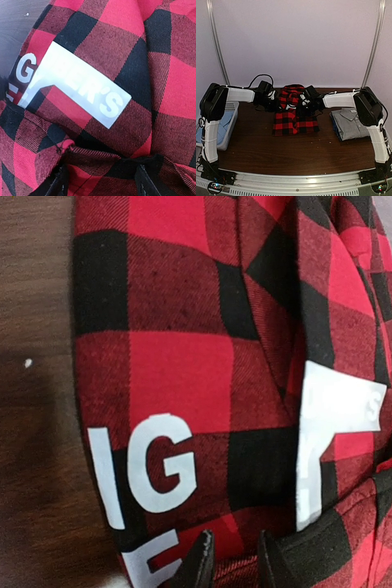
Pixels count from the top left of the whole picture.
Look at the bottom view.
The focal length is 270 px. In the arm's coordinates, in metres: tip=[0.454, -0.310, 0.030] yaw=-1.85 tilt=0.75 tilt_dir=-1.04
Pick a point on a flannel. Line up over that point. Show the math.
Flannel: pixel (177, 367)
Going straight down, the gripper lands at: (218, 531)
Error right in the picture ≈ -0.020 m
Error up in the picture ≈ 0.064 m
Picture right, in the arm's axes = (cos(yaw), sin(yaw)) = (cos(-1.85), sin(-1.85)) = (-0.276, -0.961)
Picture up, in the arm's axes = (-sin(yaw), cos(yaw)) = (0.961, -0.276)
Move = error right * picture right + error up * picture up = -0.020 * (-0.276, -0.961) + 0.064 * (0.961, -0.276) = (0.067, 0.002) m
Goal = tip + move = (0.454, -0.310) + (0.067, 0.002) = (0.521, -0.308) m
Length of the move = sqrt(0.067^2 + 0.002^2) = 0.067 m
Lined up before the move (within 0.02 m)? 0.067 >= 0.02, so no
